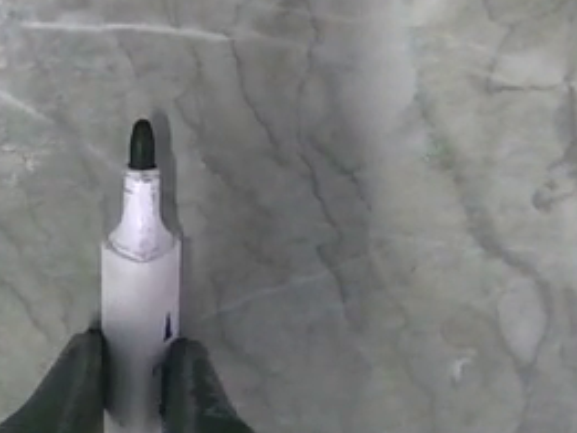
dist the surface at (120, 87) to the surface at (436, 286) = 6 centimetres.
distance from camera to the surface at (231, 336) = 15 centimetres.
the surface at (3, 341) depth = 15 centimetres.
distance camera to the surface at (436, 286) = 15 centimetres.
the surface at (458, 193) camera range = 14 centimetres.
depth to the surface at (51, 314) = 15 centimetres.
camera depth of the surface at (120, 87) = 13 centimetres.
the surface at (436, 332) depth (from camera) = 15 centimetres.
